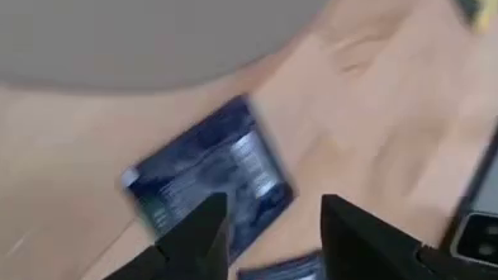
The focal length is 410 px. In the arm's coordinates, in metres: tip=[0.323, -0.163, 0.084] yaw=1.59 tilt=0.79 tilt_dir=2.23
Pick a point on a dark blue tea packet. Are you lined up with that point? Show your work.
Dark blue tea packet: pixel (217, 160)
Going straight down, the gripper lands at: (141, 203)
Error right in the picture ≈ 0.036 m
Error up in the picture ≈ 0.019 m
Picture right, in the arm's axes = (cos(yaw), sin(yaw)) = (cos(1.59), sin(1.59)) = (-0.019, 1.000)
Picture up, in the arm's axes = (-sin(yaw), cos(yaw)) = (-1.000, -0.019)
Move = error right × picture right + error up × picture up = 0.036 × (-0.019, 1.000) + 0.019 × (-1.000, -0.019) = (-0.020, 0.036) m
Goal = tip + move = (0.323, -0.163) + (-0.020, 0.036) = (0.303, -0.127) m
Distance to move = √((-0.020)² + 0.036²) = 0.041 m
Lined up (within 0.02 m)? 0.041 ≥ 0.02, so no
